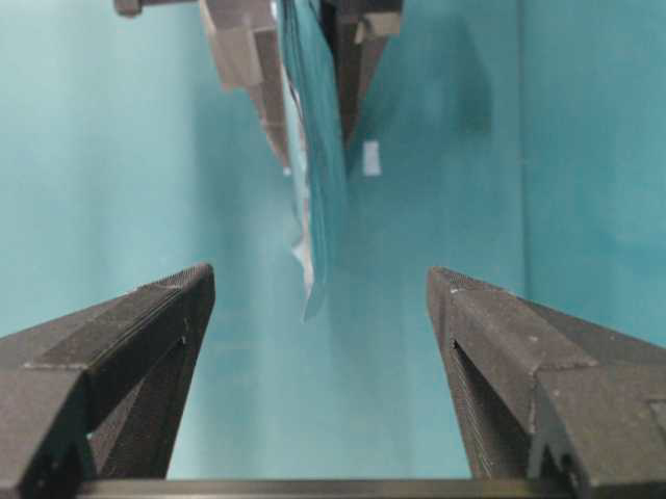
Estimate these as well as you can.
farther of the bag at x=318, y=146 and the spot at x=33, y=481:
The bag at x=318, y=146
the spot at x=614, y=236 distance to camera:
385 millimetres
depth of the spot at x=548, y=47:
375 millimetres
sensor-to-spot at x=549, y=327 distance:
105 millimetres
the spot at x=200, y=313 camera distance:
149 millimetres
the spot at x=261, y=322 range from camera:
368 millimetres
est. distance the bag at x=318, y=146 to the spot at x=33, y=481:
167 millimetres
